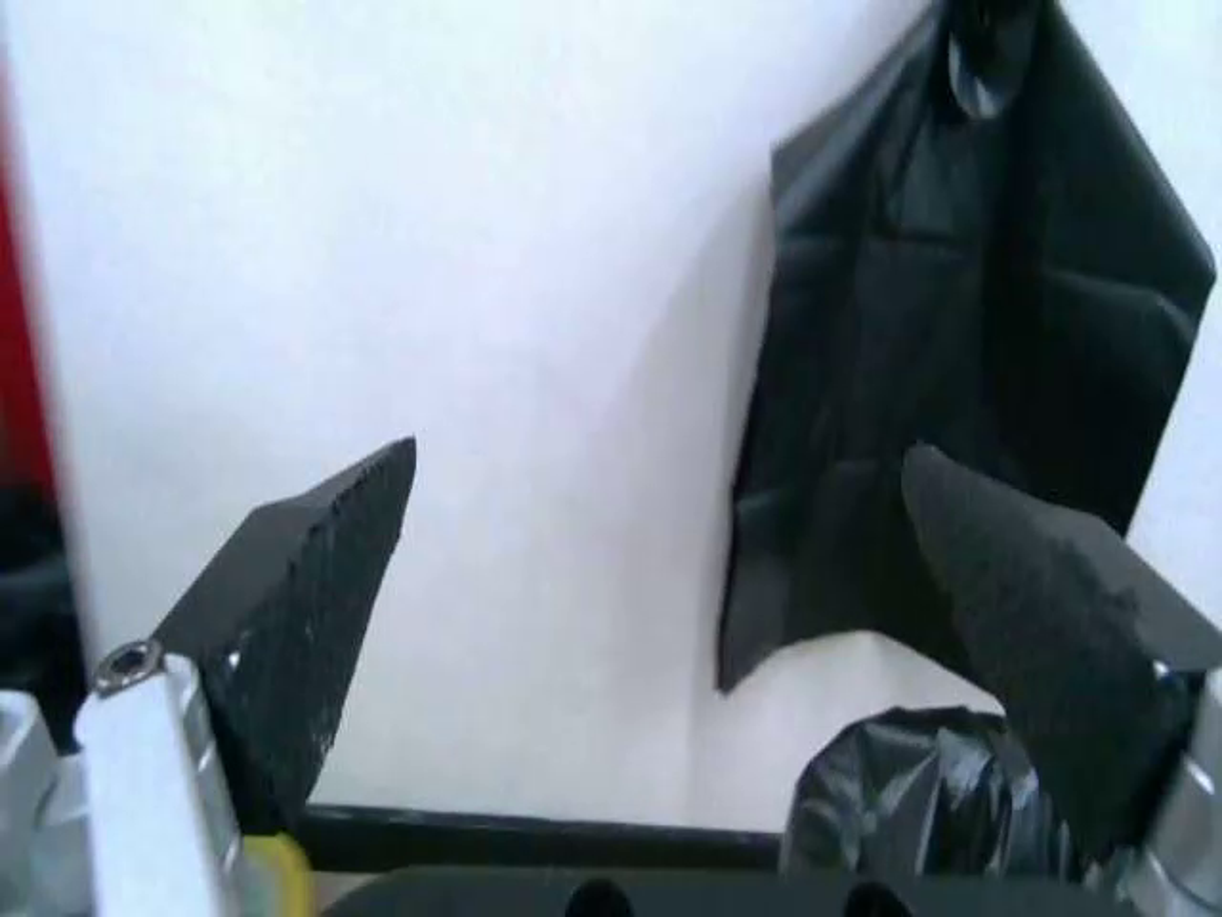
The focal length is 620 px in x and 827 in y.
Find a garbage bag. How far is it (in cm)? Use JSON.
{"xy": [995, 268], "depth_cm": 41.4}
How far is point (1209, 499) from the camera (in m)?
0.48
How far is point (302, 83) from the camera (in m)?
0.39
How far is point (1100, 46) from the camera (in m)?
0.40
